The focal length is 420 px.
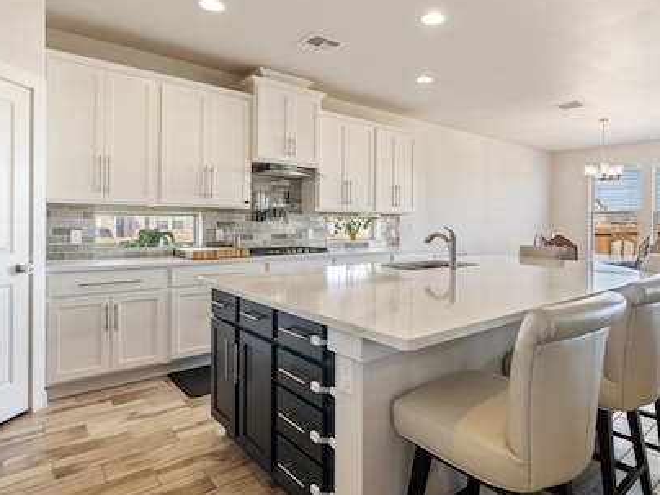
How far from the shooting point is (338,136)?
454 centimetres

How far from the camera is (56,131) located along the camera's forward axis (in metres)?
3.08

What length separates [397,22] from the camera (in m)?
2.93

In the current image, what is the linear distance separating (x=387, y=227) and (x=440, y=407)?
4.36m

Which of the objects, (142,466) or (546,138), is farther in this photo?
(546,138)

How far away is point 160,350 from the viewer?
332 cm

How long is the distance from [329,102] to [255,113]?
4.13ft

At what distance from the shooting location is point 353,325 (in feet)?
3.98

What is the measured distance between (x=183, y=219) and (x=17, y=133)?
1.50 m

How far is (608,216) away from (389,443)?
785 centimetres

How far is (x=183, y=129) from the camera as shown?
3580 millimetres

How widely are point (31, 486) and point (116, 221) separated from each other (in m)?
2.09

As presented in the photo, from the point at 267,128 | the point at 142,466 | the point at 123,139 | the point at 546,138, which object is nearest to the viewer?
the point at 142,466

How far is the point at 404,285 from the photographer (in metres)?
2.01

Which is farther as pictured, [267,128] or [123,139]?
[267,128]

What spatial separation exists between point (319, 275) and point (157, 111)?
6.87 feet

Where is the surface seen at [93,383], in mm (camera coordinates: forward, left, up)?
(3208, 1615, -938)

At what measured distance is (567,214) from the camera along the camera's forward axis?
25.6 ft

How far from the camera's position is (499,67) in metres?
3.66

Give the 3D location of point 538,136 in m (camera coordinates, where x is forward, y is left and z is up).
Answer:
(6.43, -3.38, 1.79)

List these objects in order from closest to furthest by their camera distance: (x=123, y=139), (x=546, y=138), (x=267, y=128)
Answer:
1. (x=123, y=139)
2. (x=267, y=128)
3. (x=546, y=138)

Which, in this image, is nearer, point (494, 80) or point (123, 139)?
point (123, 139)

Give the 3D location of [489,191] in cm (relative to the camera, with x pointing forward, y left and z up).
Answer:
(670, -265, 92)
